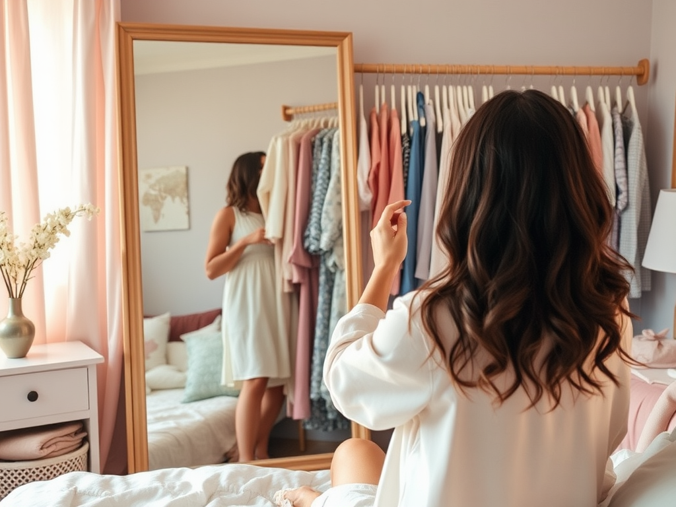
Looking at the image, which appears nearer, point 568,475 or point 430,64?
point 568,475

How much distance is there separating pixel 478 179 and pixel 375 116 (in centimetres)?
193

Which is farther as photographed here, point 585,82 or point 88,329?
point 585,82

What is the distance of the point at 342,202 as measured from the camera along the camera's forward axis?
289 cm

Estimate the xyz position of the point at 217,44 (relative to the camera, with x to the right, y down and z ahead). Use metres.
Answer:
(-0.47, -0.81, 2.73)

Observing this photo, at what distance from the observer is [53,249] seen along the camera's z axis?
2.69m

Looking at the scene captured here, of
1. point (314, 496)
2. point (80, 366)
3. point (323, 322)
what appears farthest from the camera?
point (323, 322)

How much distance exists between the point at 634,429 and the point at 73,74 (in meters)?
2.35

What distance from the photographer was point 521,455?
1.12m

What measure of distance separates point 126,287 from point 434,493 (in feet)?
6.03

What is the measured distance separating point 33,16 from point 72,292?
3.50 feet

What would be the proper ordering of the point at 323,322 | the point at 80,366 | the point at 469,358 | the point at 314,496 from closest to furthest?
the point at 469,358 < the point at 314,496 < the point at 80,366 < the point at 323,322

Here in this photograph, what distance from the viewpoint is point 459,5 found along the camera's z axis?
311 cm

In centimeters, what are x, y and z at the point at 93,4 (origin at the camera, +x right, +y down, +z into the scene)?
(-93, -94, 266)

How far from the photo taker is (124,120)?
264 centimetres

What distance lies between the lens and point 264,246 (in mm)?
2820

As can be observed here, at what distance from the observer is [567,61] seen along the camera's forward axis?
320 cm

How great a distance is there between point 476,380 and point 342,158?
1901mm

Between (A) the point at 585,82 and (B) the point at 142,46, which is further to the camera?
(A) the point at 585,82

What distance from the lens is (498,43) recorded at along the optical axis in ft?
10.3

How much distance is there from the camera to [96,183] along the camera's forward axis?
2697mm

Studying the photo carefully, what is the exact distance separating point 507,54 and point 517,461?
2421mm

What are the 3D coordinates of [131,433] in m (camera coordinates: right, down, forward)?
(-0.78, 0.68, 2.67)
